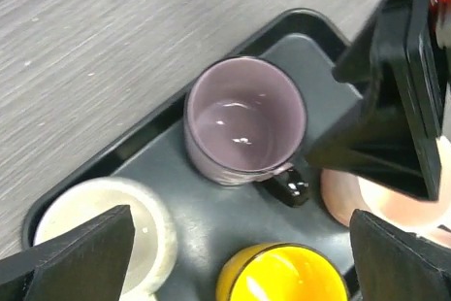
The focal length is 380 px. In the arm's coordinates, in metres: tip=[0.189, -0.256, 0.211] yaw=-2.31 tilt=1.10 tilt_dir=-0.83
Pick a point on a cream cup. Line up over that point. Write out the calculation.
Cream cup: at (154, 252)
Going straight down, the gripper lands at: (200, 235)
Error right in the image ≈ -0.035 m
Error up in the image ≈ -0.016 m
Image right, in the arm's axes = (cos(yaw), sin(yaw)) = (cos(-2.31), sin(-2.31)) = (-0.674, -0.739)
Image up, in the arm's axes = (-sin(yaw), cos(yaw)) = (0.739, -0.674)
Move = error right × image right + error up × image up = -0.035 × (-0.674, -0.739) + (-0.016) × (0.739, -0.674) = (0.012, 0.037) m
Goal = tip + move = (0.189, -0.256) + (0.012, 0.037) = (0.201, -0.219) m
Length of the move = √(0.012² + 0.037²) = 0.039 m
Lined up before the move (within 0.02 m)? 0.039 ≥ 0.02, so no
